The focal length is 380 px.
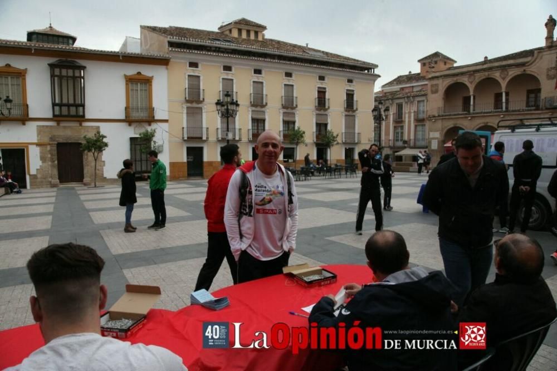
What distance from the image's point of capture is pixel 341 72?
33406mm

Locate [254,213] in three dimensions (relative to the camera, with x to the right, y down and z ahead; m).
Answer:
(-0.19, 0.23, 3.10)

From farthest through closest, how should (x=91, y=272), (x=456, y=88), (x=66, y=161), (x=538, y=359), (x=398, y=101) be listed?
(x=398, y=101), (x=456, y=88), (x=66, y=161), (x=538, y=359), (x=91, y=272)

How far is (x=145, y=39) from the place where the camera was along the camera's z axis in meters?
29.9

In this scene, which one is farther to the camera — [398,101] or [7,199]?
[398,101]

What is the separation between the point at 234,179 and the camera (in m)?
3.08

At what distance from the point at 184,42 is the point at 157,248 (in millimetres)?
24390

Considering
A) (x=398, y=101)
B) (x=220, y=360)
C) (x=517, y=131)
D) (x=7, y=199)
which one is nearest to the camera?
(x=220, y=360)

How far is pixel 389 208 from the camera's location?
1048 centimetres

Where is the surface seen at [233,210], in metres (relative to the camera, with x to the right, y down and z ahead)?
(-0.37, 0.21, 3.10)

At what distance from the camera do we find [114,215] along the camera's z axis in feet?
33.5

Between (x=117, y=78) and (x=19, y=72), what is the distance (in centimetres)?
527

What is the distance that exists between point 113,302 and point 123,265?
1537 mm

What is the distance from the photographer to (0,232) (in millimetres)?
8227

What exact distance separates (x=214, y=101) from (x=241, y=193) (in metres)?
26.5

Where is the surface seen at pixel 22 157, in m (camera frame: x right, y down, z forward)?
(-15.06, -1.62, 22.31)

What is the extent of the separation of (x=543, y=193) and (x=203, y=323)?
7821mm

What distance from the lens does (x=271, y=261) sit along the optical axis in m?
3.11

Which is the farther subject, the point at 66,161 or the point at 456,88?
the point at 456,88

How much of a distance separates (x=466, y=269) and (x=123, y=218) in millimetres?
8665

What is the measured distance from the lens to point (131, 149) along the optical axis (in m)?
24.9

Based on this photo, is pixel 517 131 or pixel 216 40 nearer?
pixel 517 131

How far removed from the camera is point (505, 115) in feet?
101
